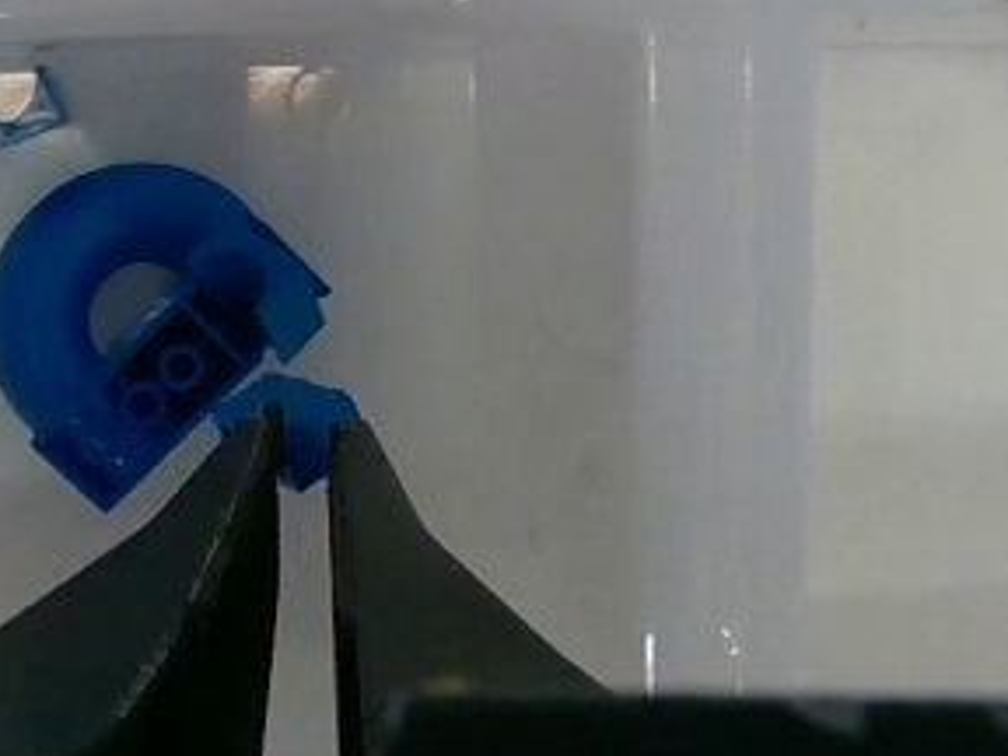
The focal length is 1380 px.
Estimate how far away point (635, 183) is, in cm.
15.6
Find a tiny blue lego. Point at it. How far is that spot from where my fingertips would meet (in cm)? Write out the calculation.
Where the fingertips would meet: at (300, 441), depth ≈ 14.9 cm
Tiny blue lego: at (106, 411), depth ≈ 20.4 cm
Ahead = object depth − fingertip depth = 20.4 − 14.9 = 5.5 cm
Right of the fingertips ≈ -3.1 cm
Down from the fingertips ≈ 0.2 cm
Straight-line distance = √(ahead² + right² + down²) = √(5.5² + (-3.1)² + 0.2²) = 6.3 cm
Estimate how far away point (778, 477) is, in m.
0.159
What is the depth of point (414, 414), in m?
0.228
